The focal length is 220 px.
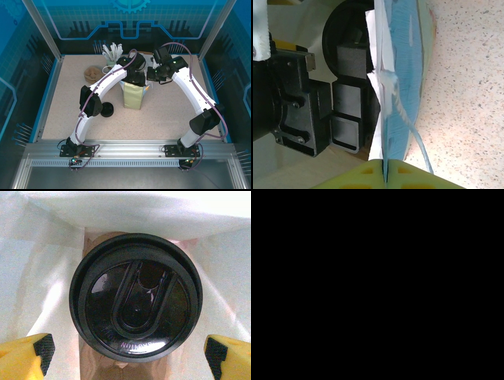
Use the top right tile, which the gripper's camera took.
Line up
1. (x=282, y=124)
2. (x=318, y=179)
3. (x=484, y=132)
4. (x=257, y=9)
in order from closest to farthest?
(x=257, y=9), (x=282, y=124), (x=484, y=132), (x=318, y=179)

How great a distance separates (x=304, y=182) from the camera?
0.407 meters

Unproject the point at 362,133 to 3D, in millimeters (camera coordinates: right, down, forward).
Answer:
(-10, 24, 137)

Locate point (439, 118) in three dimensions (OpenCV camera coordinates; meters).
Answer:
(0.090, 0.035, 0.323)

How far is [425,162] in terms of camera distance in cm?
32.9

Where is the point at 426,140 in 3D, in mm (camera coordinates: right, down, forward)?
(73, 69, 331)

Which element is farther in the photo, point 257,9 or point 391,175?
point 257,9

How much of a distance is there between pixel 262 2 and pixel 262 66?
0.033 metres

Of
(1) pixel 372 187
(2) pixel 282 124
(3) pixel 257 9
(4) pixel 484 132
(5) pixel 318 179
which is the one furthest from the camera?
(5) pixel 318 179

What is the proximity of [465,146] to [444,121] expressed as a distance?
4.6 centimetres

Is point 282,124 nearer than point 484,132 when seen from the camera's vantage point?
Yes

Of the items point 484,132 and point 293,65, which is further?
point 484,132

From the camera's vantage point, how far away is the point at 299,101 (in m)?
0.123

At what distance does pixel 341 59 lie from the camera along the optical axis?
13.1 cm

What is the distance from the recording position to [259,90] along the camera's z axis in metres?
0.118

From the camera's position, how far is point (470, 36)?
0.991ft

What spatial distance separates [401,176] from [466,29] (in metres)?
0.283

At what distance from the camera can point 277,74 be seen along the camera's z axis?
0.123 metres

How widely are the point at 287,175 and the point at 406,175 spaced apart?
40.7cm

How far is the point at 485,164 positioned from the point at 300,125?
275mm

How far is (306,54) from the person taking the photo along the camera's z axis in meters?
0.118

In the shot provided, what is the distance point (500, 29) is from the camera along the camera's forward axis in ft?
0.949
